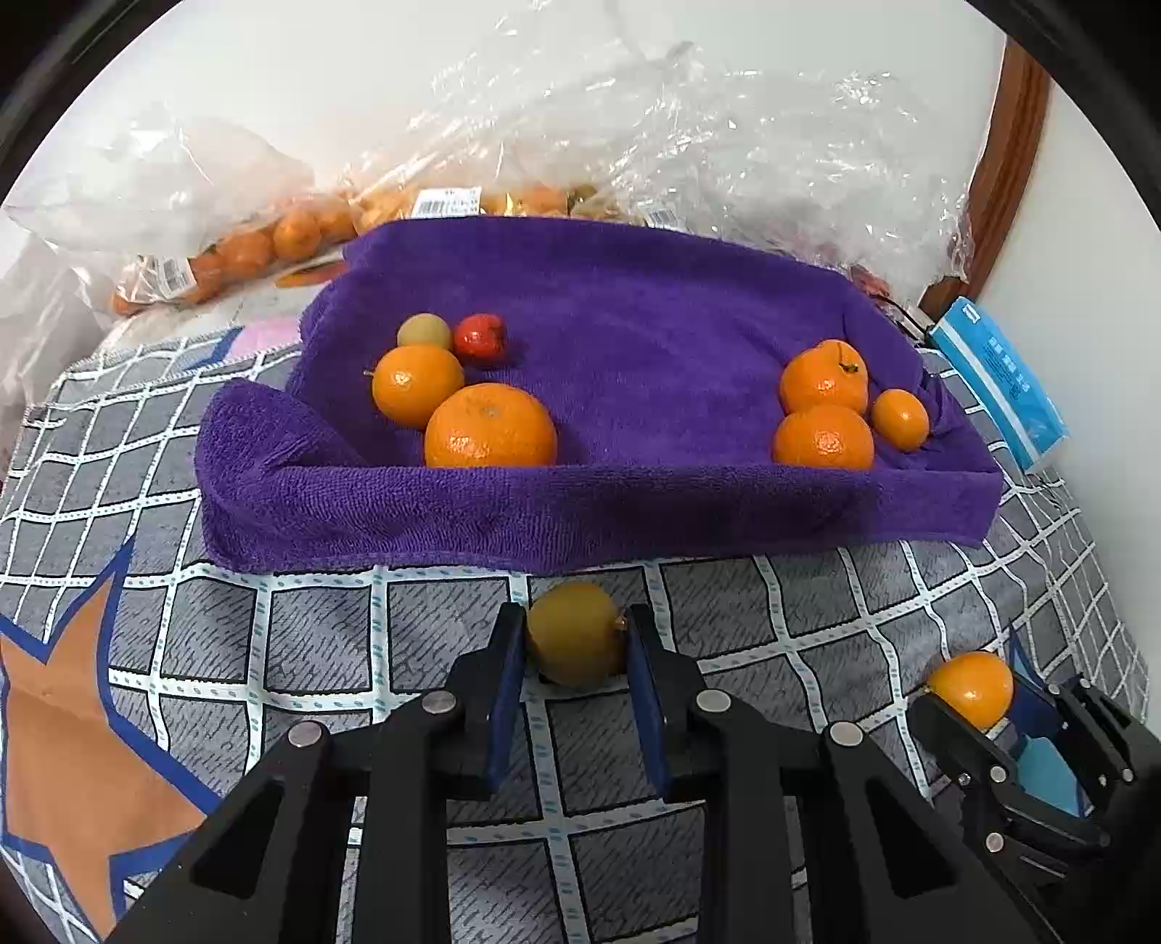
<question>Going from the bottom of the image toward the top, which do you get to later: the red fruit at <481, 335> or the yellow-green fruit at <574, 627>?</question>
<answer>The red fruit</answer>
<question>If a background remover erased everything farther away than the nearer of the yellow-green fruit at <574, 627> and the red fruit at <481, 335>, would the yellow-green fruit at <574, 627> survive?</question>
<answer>Yes</answer>
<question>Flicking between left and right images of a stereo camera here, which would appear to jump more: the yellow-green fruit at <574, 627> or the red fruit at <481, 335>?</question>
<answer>The yellow-green fruit</answer>
